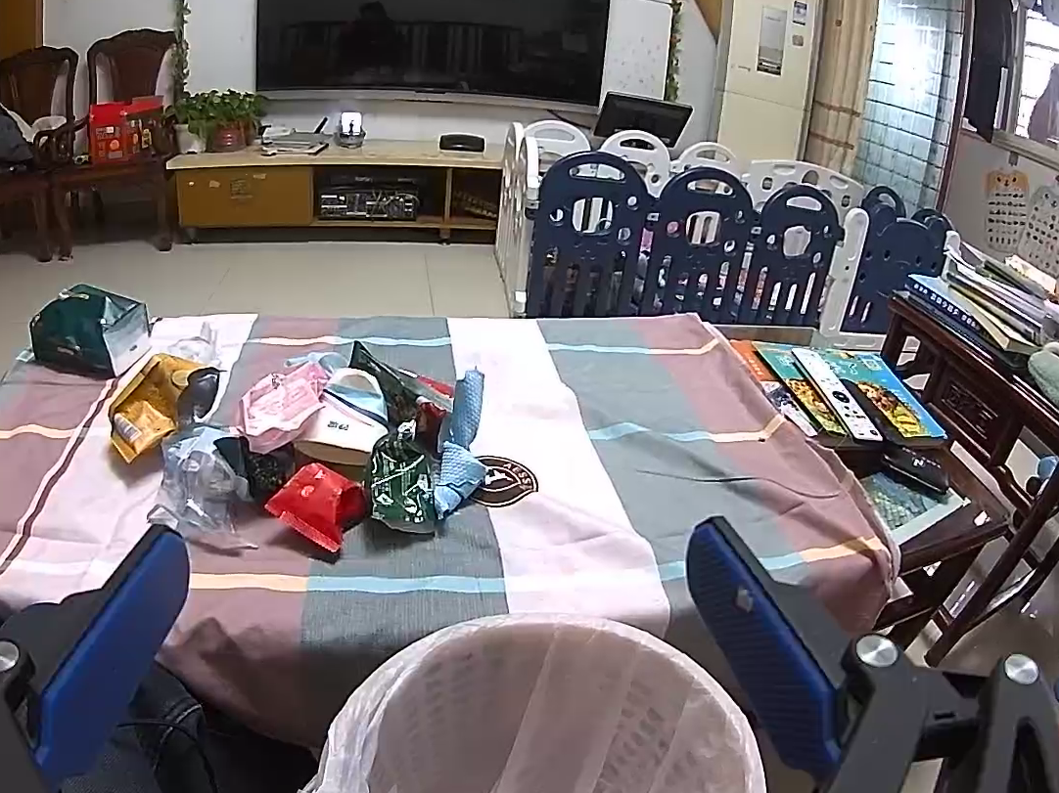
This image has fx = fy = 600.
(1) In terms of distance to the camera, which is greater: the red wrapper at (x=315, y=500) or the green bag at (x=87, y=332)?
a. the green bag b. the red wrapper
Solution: a
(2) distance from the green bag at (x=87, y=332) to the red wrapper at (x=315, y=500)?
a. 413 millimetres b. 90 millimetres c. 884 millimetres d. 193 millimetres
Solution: a
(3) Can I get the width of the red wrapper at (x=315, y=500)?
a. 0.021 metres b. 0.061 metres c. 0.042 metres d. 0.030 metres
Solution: b
